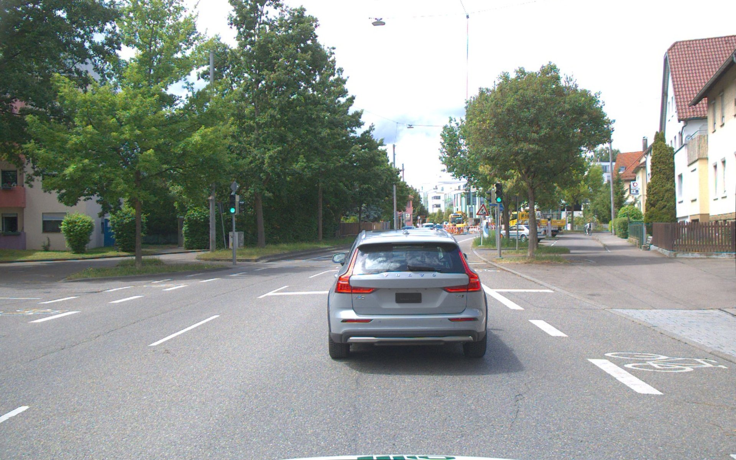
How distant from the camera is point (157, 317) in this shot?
12073mm

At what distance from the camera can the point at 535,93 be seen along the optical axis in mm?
22311

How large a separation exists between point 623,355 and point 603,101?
16960mm

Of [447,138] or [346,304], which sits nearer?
[346,304]

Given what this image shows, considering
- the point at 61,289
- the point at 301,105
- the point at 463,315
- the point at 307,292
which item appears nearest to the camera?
the point at 463,315

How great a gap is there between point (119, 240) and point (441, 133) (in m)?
21.5

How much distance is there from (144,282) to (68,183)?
4.87m

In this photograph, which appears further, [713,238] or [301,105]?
[301,105]

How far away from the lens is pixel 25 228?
3968 cm

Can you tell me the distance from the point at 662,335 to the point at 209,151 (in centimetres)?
1870

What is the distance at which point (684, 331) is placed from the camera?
929 centimetres

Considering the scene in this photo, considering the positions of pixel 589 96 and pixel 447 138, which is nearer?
pixel 589 96

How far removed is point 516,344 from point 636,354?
1457 mm

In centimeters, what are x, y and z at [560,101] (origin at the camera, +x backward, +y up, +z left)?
(-2285, 439, -688)

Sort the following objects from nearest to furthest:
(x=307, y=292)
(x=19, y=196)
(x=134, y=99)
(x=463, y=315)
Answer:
(x=463, y=315), (x=307, y=292), (x=134, y=99), (x=19, y=196)

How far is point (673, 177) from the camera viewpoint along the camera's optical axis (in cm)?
3953

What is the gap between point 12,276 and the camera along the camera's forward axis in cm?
2485

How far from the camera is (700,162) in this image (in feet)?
106

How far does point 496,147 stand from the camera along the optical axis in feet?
75.9

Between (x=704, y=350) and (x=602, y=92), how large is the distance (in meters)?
16.8

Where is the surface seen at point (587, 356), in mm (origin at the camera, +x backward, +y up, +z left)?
(-7456, -1491, -2576)

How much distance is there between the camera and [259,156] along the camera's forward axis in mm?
33999

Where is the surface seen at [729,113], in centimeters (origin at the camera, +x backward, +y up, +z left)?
(-2753, 477, -1580)
